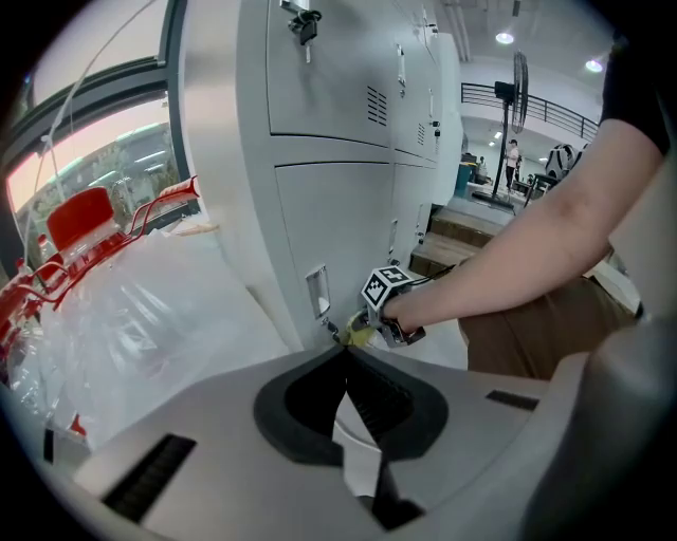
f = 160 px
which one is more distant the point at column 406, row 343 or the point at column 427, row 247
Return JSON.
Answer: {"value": "point at column 427, row 247"}
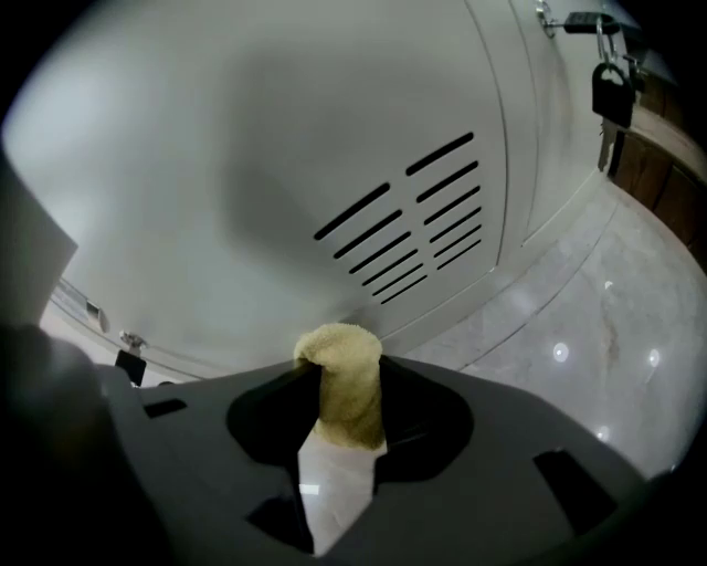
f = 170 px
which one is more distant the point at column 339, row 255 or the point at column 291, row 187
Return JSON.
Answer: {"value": "point at column 339, row 255"}
